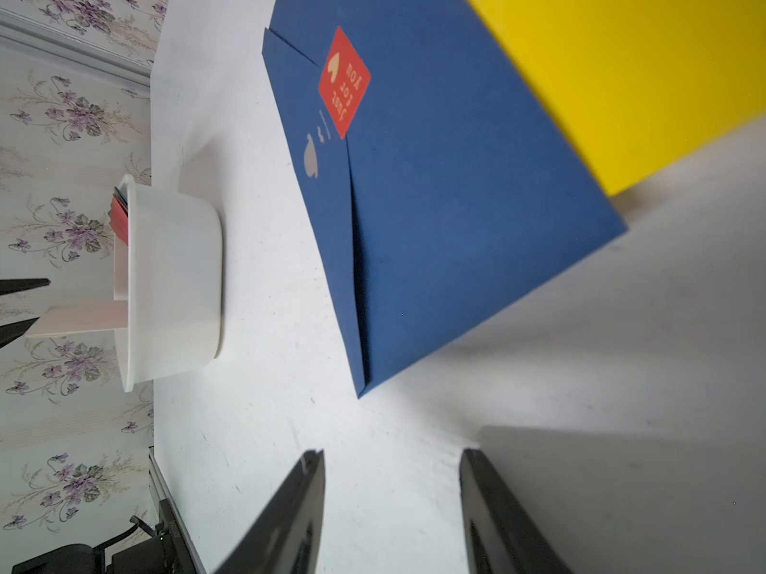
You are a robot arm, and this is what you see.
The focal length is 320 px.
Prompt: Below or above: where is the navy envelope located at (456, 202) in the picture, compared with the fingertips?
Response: In the picture, the navy envelope located at (456, 202) is above the fingertips.

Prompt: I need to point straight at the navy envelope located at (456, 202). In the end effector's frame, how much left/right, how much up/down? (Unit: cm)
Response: The gripper should go 1.9 centimetres to the right and 6.7 centimetres up.

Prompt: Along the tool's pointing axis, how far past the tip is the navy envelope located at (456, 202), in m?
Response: Still 0.029 metres.

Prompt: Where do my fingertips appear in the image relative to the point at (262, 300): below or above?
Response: The fingertips appear below the point at (262, 300) in the image.

